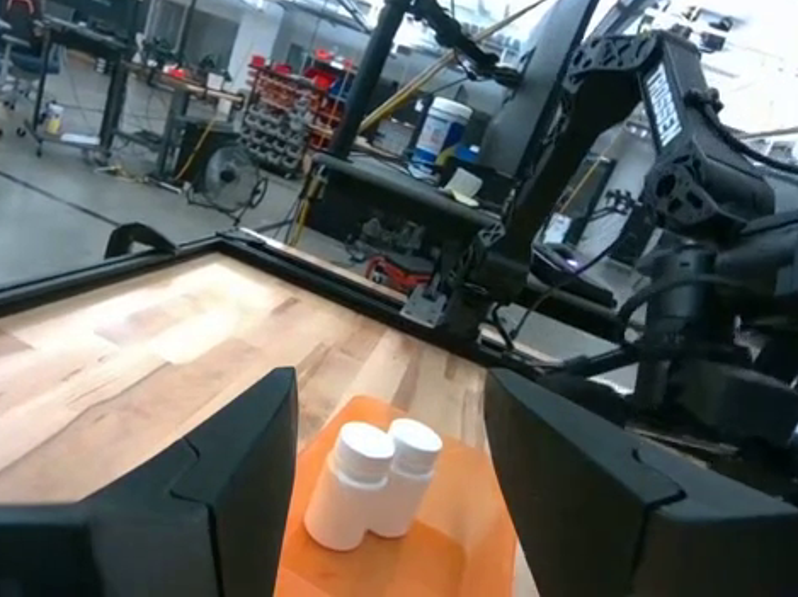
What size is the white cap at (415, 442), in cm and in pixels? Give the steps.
Real size: about 3.5 cm
Endpoints: (415, 420), (415, 473)
Size in pixels = 473 - 420 = 53 px
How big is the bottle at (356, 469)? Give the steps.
Real size: about 7.9 cm
Endpoints: (325, 547), (374, 427)
Size in pixels = sqrt((374 - 325)^2 + (547 - 427)^2) = 130 px
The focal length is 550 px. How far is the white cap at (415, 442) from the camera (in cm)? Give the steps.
Distance = focal length * real size / size in pixels = 550 * 3.5 / 53 = 36.3 cm
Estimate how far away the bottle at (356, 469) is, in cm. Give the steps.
Distance = focal length * real size / size in pixels = 550 * 7.9 / 130 = 33.4 cm
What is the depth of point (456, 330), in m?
0.737
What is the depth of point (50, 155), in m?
4.036
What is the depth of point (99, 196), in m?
3.512
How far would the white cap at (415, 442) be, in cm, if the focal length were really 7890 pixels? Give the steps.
Distance = focal length * real size / size in pixels = 7890 * 3.5 / 53 = 521.0 cm
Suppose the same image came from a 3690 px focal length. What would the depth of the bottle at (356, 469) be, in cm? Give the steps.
Distance = focal length * real size / size in pixels = 3690 * 7.9 / 130 = 224.2 cm
